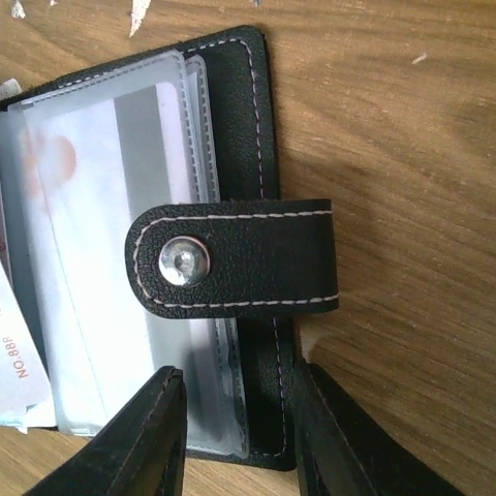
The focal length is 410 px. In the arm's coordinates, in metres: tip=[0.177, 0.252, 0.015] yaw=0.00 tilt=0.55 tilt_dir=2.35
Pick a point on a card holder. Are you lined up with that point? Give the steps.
Card holder: pixel (233, 54)
Going straight down, the gripper lands at: (240, 388)
Gap right in the image: about -0.002 m
Gap up in the image: about 0.077 m
Image right, in the arm's axes = (cos(yaw), sin(yaw)) = (cos(0.00), sin(0.00)) = (1.000, 0.000)
Image up, in the arm's axes = (-sin(yaw), cos(yaw)) = (0.000, 1.000)
Move = gap right * image right + gap up * image up = -0.002 * (1.000, 0.000) + 0.077 * (0.000, 1.000) = (-0.002, 0.077) m
New position = tip + move = (0.177, 0.252) + (-0.002, 0.077) = (0.175, 0.329) m
Length of the move = sqrt((-0.002)^2 + 0.077^2) = 0.077 m
Lined up (within 0.02 m)? 0.077 >= 0.02, so no
